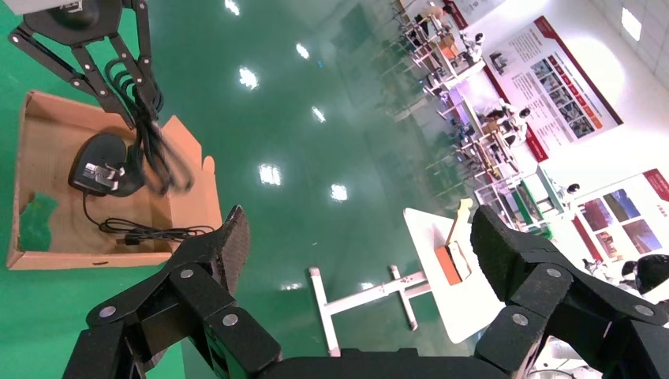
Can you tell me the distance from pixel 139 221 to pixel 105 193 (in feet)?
0.225

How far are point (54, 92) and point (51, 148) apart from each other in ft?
0.358

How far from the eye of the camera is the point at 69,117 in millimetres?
520

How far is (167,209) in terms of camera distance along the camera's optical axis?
22.63 inches

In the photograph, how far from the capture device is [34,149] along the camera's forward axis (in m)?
0.482

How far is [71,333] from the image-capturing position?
0.438 metres

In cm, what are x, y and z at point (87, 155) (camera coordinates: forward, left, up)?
(50.0, 36.5, 5.5)

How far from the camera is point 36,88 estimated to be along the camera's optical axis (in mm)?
525

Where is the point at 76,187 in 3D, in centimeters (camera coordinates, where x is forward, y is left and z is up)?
(49.8, 38.0, 0.9)

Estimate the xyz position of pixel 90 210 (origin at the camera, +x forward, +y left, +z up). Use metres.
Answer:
(0.508, 0.367, -0.025)

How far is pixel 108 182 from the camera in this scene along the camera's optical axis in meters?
0.514

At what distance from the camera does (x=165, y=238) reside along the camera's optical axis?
547 mm

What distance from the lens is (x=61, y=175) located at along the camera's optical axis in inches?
19.55

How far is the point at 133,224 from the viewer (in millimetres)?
538
